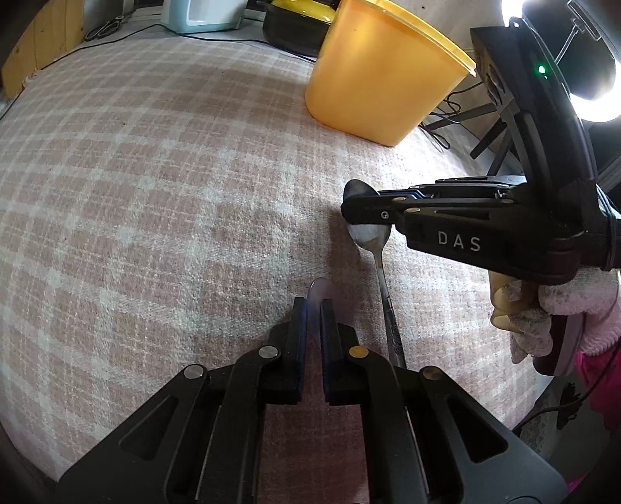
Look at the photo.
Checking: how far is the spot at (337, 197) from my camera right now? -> 18.3 centimetres
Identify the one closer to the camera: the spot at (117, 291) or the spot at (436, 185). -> The spot at (117, 291)
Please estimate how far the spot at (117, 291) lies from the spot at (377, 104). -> 24.9 centimetres
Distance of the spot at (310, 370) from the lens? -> 12.0 centimetres
